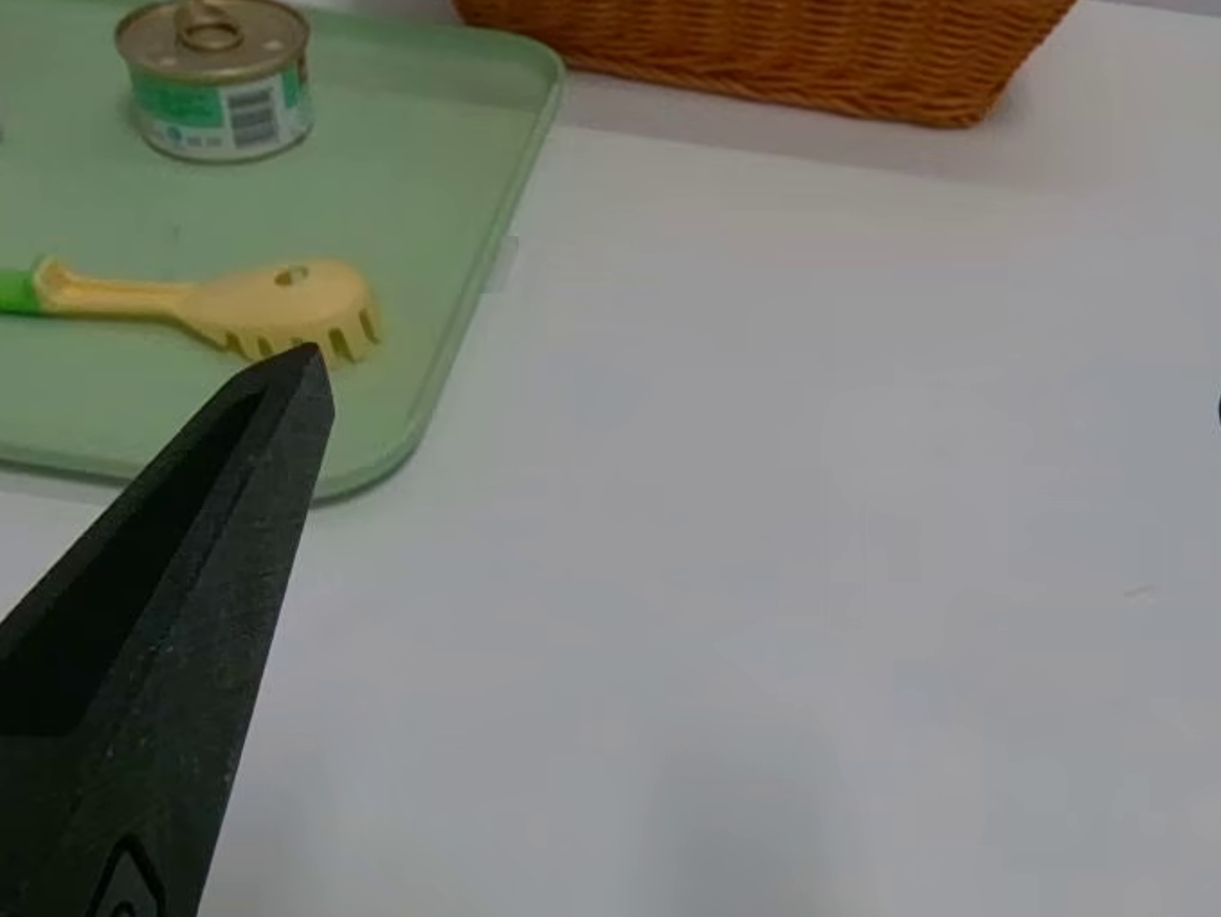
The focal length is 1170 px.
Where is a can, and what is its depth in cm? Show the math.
Location: (209, 42)
Edge pixels: (132, 80), (306, 73)
Size in the image = sqrt((306 - 132)^2 + (80 - 73)^2) = 174 px
Actual size: about 5.7 cm
Depth = focal length * actual size / size in the image = 1170 * 5.7 / 174 = 38.3 cm
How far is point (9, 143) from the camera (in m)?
0.413
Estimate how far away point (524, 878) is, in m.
0.238
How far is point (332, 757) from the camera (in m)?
0.255
